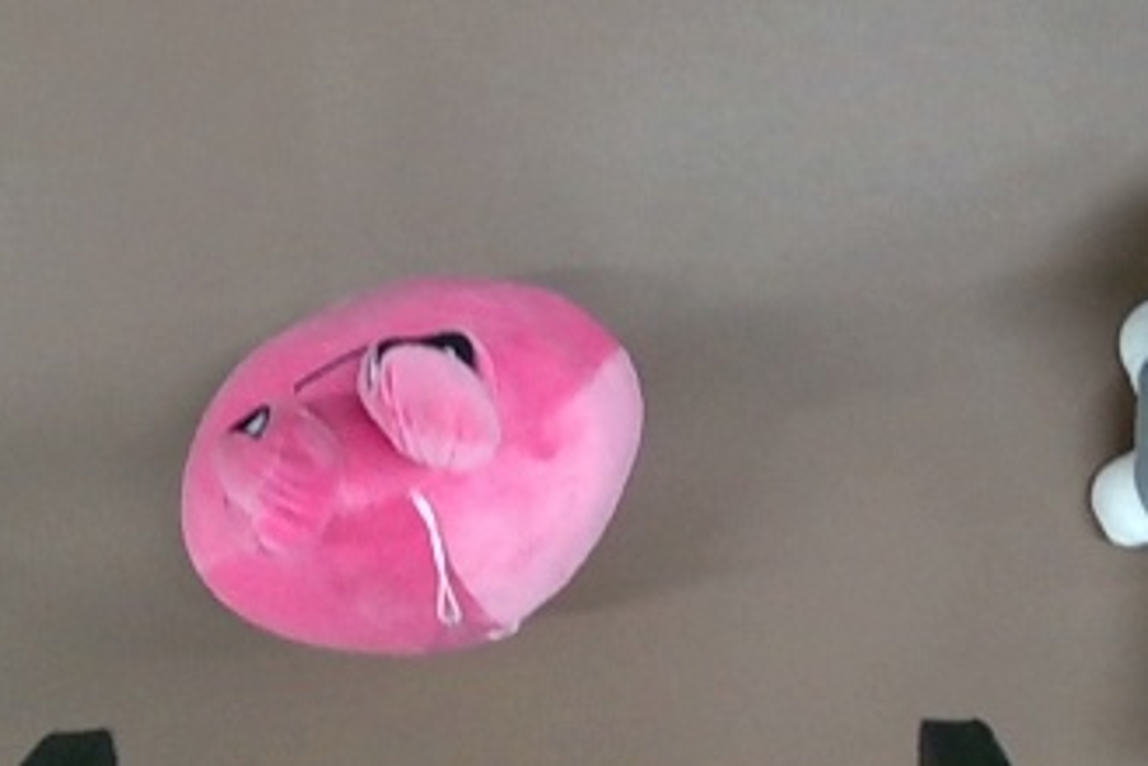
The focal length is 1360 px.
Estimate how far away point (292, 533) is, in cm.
43.8
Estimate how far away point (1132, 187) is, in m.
0.618
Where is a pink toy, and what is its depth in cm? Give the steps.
Pixel: (411, 463)
Edges: (187, 466), (628, 466)
Apparent span = 628 - 187 = 441 px
True span ~ 16.8 cm
Depth = focal length * true span / apparent span = 1360 * 16.8 / 441 = 51.8 cm
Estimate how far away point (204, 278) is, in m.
0.625
